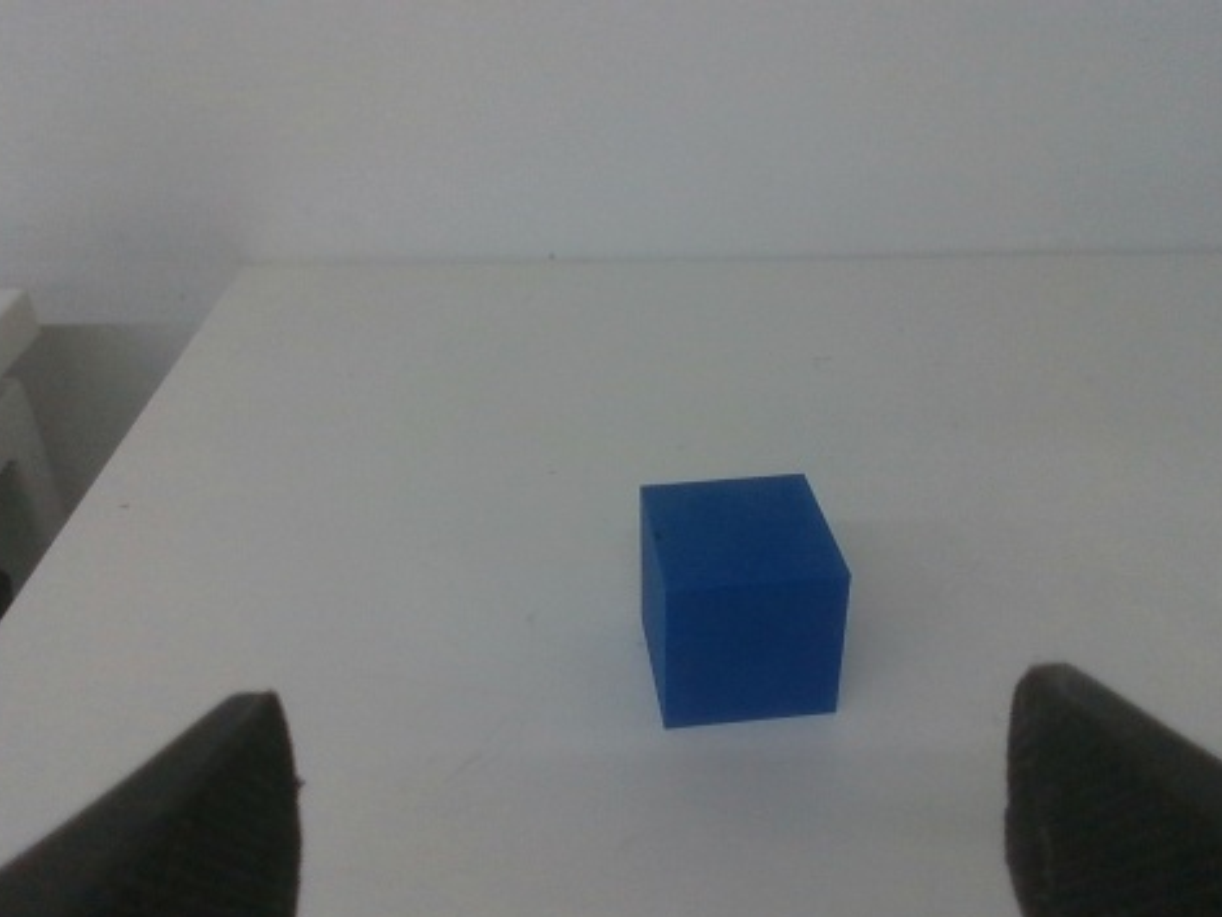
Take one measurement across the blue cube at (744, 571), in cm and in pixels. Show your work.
Real span ≈ 6.8 cm
Edges: (738, 481), (755, 719)
Span in the image = √((755 - 738)² + (719 - 481)²) = 239 px
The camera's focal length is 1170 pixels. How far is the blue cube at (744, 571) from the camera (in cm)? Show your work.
Depth = focal length × real span / span in the image = 1170 × 6.8 / 239 = 33.3 cm
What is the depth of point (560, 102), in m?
0.59
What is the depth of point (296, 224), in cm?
63.0
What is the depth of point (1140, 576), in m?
0.39
